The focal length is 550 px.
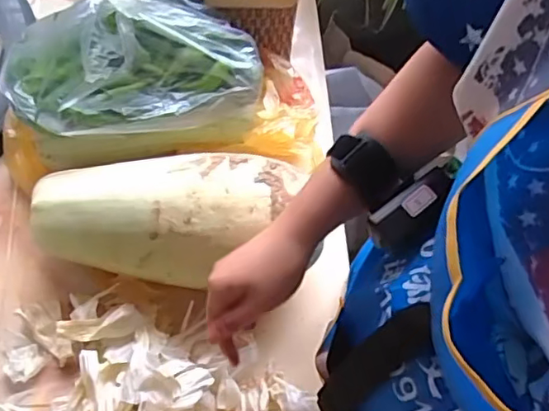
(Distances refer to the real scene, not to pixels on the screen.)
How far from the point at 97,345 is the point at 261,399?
0.18m

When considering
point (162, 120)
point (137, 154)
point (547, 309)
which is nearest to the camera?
point (547, 309)

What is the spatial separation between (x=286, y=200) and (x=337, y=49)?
1.642 feet

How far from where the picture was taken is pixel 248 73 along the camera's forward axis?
1.994 ft

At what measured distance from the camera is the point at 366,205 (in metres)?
0.43

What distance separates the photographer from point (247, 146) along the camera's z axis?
2.080 ft

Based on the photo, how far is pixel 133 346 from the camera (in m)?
0.54

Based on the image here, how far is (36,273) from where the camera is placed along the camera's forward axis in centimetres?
60.3

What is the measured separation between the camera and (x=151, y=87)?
597mm

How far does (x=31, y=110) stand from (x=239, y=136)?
22.6cm

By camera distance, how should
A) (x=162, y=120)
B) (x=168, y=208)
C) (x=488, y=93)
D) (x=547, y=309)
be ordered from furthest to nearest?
(x=162, y=120)
(x=168, y=208)
(x=488, y=93)
(x=547, y=309)

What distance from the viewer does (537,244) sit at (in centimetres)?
25.2

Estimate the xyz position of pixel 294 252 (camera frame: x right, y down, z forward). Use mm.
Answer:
(13, 38, 427)

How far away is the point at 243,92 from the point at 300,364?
0.979 ft

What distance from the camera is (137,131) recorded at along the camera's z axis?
598 mm

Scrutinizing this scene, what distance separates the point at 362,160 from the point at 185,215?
0.18 m

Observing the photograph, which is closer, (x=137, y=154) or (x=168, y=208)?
(x=168, y=208)

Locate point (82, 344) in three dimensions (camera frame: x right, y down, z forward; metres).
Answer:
(-0.206, 0.149, 0.561)

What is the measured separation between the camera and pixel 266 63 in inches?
26.41

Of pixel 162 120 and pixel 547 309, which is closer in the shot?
pixel 547 309

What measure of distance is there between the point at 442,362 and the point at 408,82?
206mm

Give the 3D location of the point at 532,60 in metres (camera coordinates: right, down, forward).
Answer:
(0.125, -0.070, 0.295)
